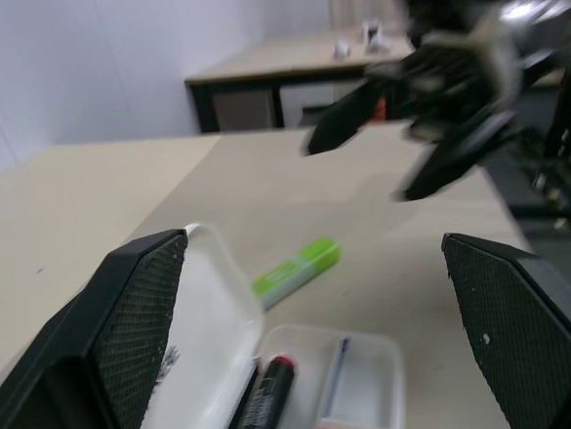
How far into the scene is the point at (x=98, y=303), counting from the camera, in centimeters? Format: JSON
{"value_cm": 6.4}
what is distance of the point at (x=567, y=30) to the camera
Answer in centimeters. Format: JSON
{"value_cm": 23.6}
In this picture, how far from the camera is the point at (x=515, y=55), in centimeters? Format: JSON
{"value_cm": 21.9}
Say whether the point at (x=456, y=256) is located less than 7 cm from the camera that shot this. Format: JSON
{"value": false}
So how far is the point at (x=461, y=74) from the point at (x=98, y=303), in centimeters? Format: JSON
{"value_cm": 22.5}
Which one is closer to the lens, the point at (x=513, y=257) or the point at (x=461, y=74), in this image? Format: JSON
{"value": "point at (x=513, y=257)"}
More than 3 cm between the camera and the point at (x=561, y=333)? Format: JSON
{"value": true}
